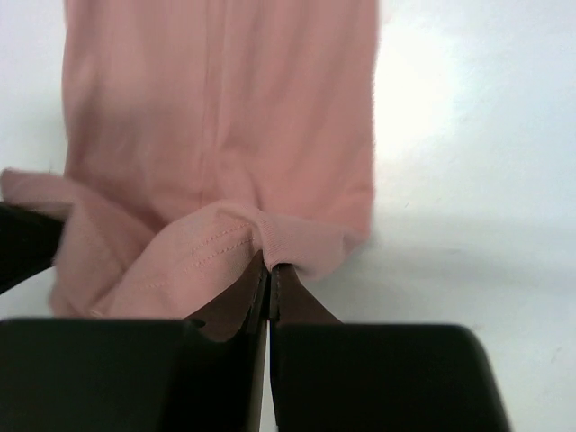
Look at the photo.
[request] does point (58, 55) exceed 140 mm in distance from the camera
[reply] Yep.
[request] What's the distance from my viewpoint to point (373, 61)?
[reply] About 217 mm.
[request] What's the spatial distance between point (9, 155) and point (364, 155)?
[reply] About 278 mm.
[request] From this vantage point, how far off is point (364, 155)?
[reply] About 225 mm.
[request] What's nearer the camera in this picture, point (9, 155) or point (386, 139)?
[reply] Point (386, 139).
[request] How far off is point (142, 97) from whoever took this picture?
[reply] About 250 mm.
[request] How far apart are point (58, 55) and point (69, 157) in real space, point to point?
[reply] About 76 mm.
